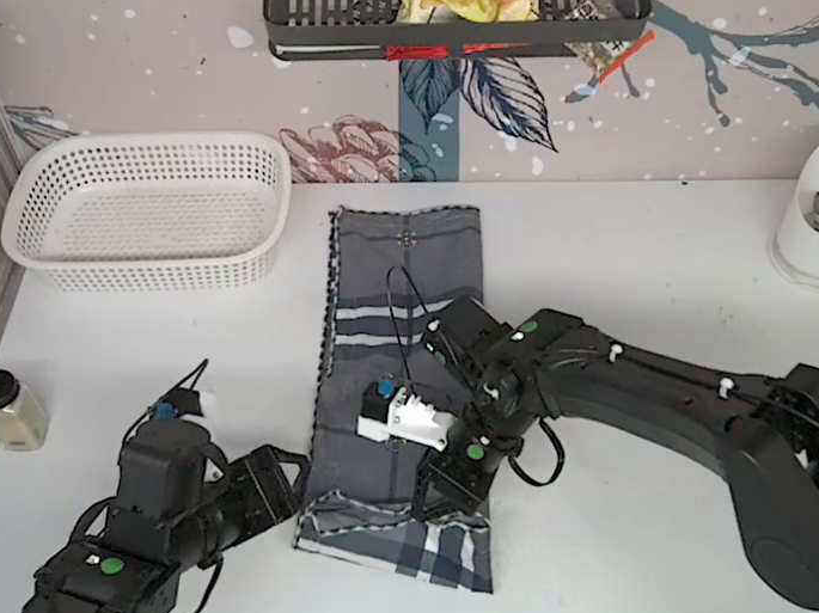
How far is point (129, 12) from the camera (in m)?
1.074
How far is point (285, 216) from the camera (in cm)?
110.0
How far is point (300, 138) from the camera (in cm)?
122.3
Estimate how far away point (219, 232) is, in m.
1.201
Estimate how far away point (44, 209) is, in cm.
118.9
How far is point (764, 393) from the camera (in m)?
0.557
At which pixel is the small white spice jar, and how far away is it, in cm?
(13, 415), 93.1 cm
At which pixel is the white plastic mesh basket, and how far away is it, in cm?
(153, 212), 122.1 cm
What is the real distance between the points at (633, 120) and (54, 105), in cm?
79.3
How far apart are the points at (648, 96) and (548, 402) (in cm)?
64.9
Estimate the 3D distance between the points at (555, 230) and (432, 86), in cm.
25.9
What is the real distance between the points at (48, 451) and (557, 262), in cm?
67.3
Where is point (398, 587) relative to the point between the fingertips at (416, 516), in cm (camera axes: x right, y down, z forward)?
-1.8, 7.2, 0.3
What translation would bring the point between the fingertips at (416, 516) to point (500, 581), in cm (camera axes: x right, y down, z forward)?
8.6, 6.9, 1.2
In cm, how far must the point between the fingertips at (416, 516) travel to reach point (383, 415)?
12.7
